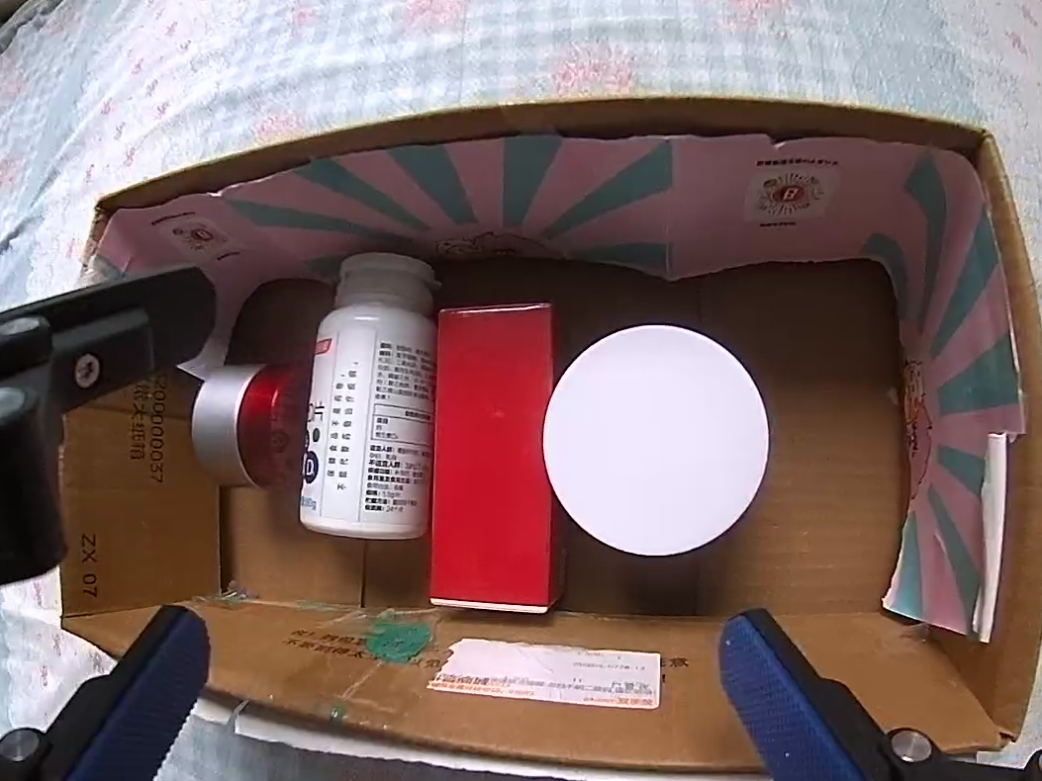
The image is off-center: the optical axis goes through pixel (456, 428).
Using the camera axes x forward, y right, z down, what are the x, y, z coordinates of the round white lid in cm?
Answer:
(17.0, 5.8, -0.1)
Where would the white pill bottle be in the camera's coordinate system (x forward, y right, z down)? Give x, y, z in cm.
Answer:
(21.1, -2.9, -1.2)
